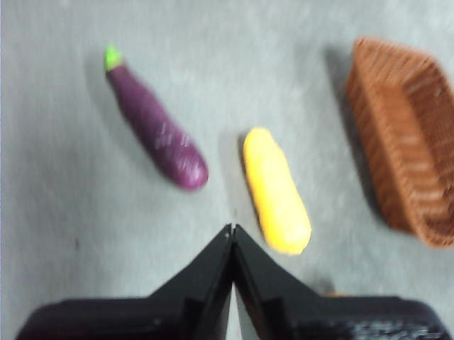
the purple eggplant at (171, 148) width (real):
3.4 cm.
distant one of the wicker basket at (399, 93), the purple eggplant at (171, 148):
The wicker basket.
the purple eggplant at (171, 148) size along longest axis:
16.1 cm.
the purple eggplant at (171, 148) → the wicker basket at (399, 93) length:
41.5 cm.
